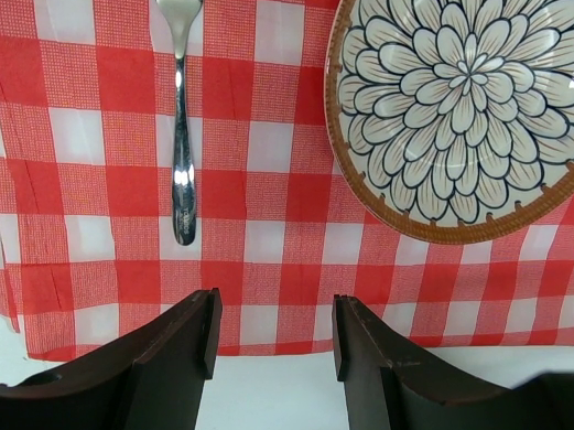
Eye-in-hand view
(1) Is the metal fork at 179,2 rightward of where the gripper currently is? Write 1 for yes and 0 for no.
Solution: 0
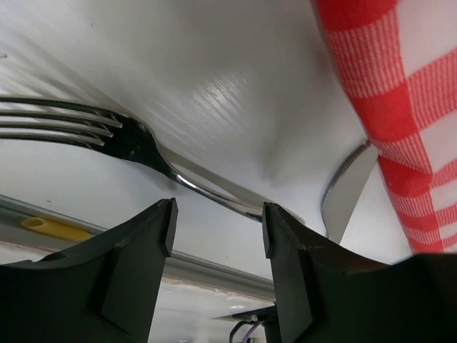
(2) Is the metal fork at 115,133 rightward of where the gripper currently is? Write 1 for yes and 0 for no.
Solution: 0
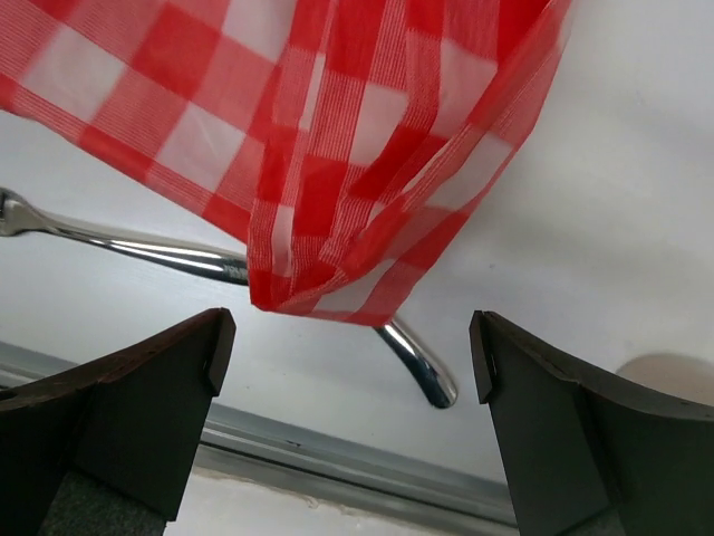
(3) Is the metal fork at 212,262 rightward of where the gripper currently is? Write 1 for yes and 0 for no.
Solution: 0
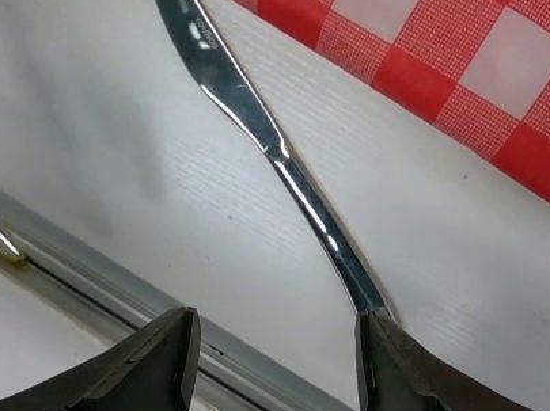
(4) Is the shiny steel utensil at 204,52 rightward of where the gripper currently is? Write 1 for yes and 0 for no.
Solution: 0
